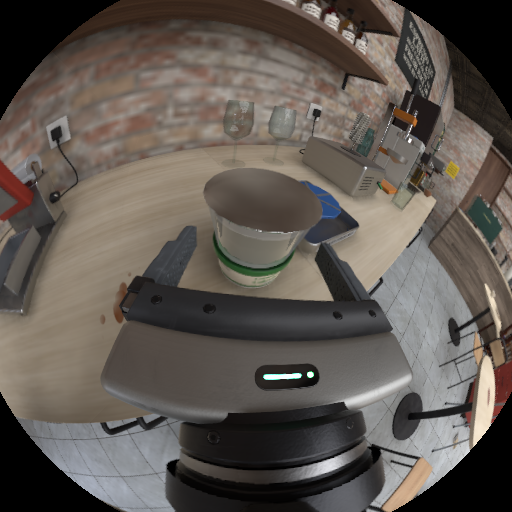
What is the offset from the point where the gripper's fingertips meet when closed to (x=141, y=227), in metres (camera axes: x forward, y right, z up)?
(0.095, -0.195, 0.037)

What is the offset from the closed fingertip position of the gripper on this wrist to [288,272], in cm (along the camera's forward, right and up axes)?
(8.5, 4.2, -3.4)

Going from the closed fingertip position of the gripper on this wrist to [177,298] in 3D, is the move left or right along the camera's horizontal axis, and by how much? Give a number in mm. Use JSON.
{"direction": "left", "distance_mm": 32}

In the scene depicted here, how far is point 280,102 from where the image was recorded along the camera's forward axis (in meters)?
0.503

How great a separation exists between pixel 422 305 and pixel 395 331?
2.479ft

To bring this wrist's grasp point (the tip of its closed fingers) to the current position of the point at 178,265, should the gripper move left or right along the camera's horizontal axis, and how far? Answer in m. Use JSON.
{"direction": "left", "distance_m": 0.053}

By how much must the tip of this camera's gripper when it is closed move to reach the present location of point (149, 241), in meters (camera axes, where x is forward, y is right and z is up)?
(0.080, -0.166, 0.011)

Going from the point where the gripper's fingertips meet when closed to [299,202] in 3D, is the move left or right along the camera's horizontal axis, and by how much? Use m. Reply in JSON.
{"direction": "right", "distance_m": 0.037}

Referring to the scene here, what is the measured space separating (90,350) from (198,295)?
0.674 feet

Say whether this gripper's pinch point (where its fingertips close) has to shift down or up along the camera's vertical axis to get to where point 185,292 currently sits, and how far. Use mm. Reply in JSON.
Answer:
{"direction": "down", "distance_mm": 25}

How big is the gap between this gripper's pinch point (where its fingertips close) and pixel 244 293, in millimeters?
80

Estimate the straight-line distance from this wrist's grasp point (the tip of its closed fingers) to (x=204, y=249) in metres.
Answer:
0.116

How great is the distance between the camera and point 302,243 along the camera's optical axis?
256 mm

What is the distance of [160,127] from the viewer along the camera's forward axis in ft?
1.285

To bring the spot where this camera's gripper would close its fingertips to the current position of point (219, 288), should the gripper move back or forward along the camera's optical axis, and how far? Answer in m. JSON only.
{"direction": "forward", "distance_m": 0.053}

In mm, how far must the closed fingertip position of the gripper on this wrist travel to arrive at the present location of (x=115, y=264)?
212

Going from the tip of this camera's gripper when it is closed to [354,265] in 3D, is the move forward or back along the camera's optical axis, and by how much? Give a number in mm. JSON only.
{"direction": "forward", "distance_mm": 115}

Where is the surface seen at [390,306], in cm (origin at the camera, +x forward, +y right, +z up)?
(128.7, 129.8, -48.8)

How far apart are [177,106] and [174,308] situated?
617mm

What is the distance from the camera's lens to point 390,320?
1188 mm
